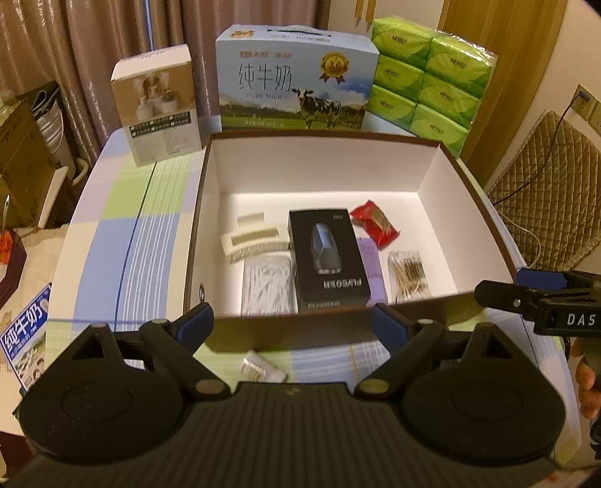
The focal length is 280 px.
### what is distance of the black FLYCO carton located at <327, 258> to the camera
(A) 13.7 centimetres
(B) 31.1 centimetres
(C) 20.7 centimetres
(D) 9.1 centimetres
(B)

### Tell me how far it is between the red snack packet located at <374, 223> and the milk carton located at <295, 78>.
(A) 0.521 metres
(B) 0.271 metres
(B)

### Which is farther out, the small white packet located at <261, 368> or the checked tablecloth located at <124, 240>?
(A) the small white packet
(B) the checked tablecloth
(B)

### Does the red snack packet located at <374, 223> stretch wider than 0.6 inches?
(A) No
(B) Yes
(B)

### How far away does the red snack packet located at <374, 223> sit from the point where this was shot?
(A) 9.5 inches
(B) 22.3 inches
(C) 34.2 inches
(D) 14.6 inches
(D)

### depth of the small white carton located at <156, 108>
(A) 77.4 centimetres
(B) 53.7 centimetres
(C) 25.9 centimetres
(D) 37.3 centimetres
(D)

